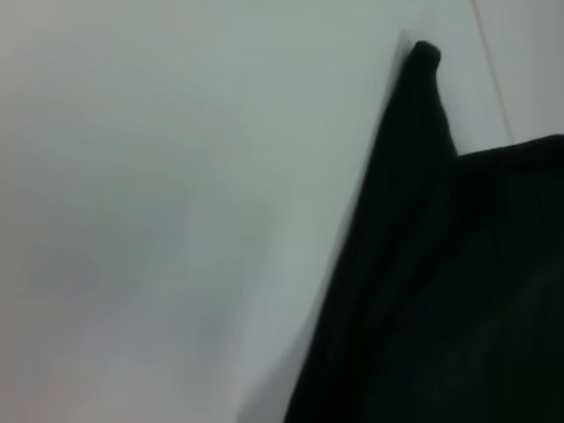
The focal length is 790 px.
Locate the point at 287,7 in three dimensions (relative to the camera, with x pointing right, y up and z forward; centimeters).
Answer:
(0.2, 6.2, 24.0)

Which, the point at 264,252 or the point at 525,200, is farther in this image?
the point at 525,200

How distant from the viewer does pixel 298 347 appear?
230 millimetres

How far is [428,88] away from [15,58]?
21.8 centimetres

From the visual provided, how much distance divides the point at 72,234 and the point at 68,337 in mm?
19

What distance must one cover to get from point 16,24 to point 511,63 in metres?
0.390

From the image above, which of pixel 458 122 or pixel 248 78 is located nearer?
pixel 248 78

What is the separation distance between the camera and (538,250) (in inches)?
11.73

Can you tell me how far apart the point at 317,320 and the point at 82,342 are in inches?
4.05

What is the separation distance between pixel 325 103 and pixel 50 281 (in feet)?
0.445

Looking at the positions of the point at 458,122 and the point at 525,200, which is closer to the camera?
the point at 525,200

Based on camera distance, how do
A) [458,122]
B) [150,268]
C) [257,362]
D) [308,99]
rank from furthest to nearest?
[458,122], [308,99], [257,362], [150,268]

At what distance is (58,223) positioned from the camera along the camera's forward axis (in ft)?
0.485

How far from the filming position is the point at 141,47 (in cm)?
17.5

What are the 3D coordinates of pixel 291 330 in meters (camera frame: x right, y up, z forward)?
(0.003, -0.034, 0.227)

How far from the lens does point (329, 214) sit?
255 mm

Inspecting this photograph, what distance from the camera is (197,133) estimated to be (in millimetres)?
192

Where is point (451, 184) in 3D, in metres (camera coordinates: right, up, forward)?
(0.067, 0.011, 0.320)

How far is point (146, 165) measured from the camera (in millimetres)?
173

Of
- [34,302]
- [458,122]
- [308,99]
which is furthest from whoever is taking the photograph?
[458,122]

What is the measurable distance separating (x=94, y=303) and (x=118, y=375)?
16 millimetres

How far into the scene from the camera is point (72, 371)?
0.149m

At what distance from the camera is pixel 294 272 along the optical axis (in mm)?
231
